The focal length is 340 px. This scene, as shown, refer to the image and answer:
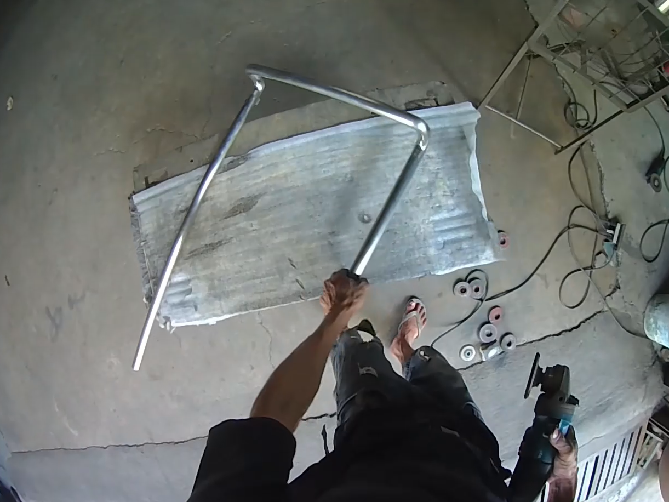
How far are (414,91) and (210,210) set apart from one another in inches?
22.54

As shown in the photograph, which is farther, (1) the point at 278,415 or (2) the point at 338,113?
(2) the point at 338,113

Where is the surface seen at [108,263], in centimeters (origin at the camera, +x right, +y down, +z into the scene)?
(-119.0, 4.0, 148.2)

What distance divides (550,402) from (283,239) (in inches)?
24.74

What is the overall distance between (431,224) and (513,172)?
0.83 metres

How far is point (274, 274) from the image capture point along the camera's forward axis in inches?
30.47

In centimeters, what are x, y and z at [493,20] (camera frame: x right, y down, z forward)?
(78.6, -117.0, 124.5)

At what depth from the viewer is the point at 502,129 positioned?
128.8 centimetres

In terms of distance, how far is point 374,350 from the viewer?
746mm

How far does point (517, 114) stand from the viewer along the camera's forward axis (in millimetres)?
1283

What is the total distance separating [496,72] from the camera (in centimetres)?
127.9

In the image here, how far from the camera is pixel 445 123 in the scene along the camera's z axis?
721 mm

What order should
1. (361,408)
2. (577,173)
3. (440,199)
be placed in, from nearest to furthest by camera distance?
(361,408)
(440,199)
(577,173)

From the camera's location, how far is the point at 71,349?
5.046ft

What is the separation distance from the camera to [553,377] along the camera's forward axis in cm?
41.3

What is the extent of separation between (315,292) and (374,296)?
0.66m

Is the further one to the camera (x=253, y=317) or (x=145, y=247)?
(x=253, y=317)

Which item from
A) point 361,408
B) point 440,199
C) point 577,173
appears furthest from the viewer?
point 577,173

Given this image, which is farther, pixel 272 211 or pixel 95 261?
pixel 95 261

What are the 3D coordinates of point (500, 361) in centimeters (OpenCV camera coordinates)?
(74.8, 48.0, 131.6)

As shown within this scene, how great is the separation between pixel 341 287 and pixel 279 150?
1.212ft

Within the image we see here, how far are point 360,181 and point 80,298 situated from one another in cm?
173.8

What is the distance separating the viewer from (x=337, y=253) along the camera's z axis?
0.75 meters
